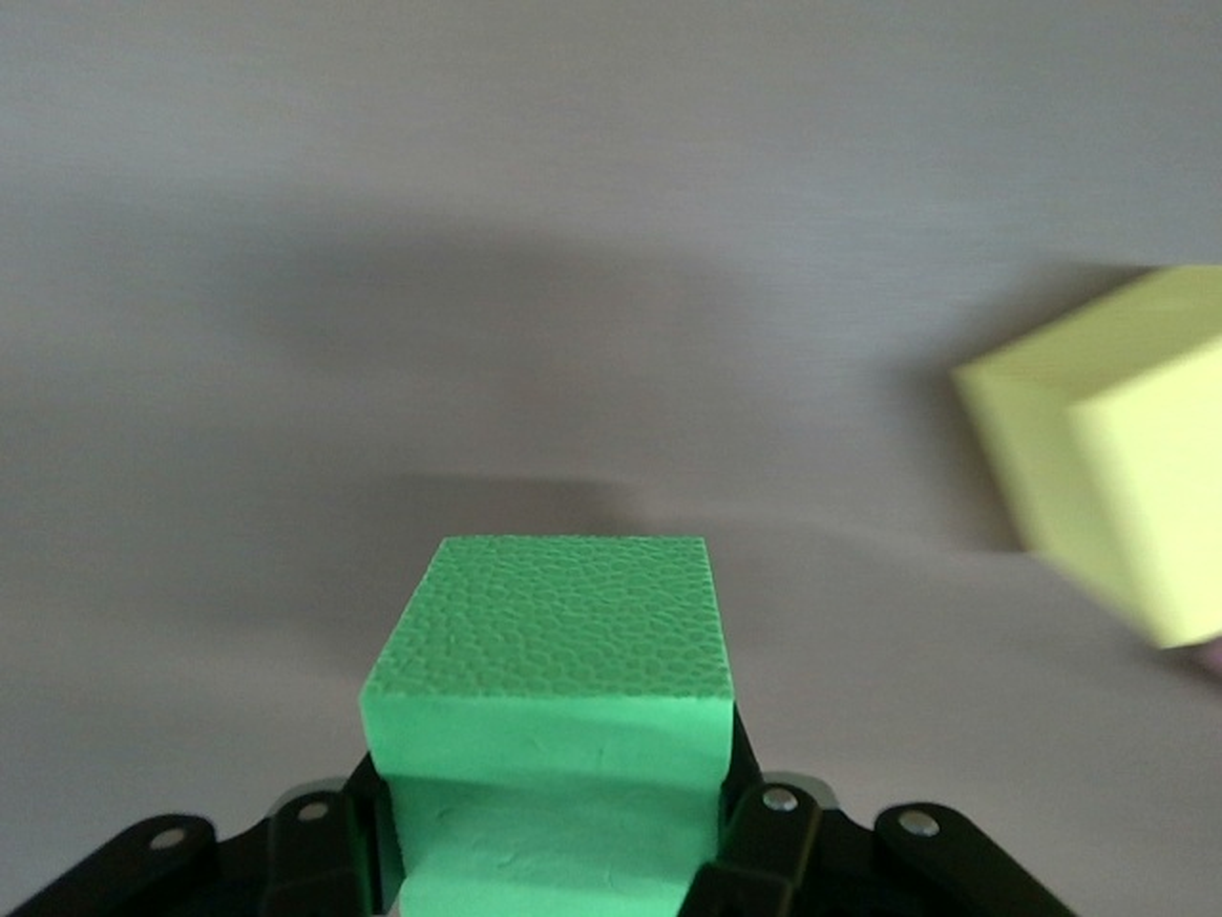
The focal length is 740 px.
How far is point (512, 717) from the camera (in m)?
0.115
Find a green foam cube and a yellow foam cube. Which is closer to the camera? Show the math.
Green foam cube: pixel (548, 692), depth ≈ 11.4 cm
Yellow foam cube: pixel (1096, 411), depth ≈ 14.8 cm
Depths: 11.4 < 14.8
Closer to the camera: green foam cube
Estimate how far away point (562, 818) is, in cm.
12.1
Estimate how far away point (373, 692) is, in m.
0.116
